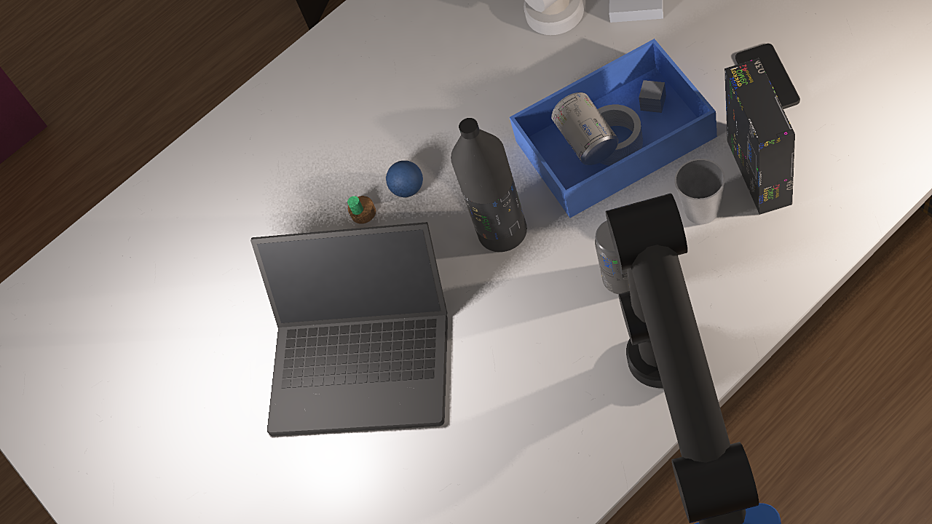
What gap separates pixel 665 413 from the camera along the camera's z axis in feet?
6.579

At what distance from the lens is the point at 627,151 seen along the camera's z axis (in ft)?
7.307

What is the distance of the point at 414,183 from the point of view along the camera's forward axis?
2.270m

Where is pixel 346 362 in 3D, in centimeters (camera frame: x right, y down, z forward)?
(-20.1, 16.9, 215.1)

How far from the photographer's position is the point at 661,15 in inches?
94.53

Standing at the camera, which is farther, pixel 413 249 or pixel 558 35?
pixel 558 35

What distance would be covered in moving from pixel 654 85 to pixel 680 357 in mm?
832

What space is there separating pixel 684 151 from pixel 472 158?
43.9cm

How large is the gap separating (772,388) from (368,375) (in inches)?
44.77

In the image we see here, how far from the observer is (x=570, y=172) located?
2269mm

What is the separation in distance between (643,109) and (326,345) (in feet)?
2.326

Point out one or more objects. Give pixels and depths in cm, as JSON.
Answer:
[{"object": "box", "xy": [759, 135], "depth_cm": 198.9}, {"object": "cup", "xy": [700, 186], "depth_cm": 217.0}]

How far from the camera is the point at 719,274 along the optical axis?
83.08 inches

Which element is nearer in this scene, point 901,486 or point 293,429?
point 293,429

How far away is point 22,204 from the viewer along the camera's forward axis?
11.775 feet

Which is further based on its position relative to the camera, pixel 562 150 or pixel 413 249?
pixel 562 150

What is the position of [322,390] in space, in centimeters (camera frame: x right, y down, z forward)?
(-24.1, 21.5, 213.2)

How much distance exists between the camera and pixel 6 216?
357.8 cm
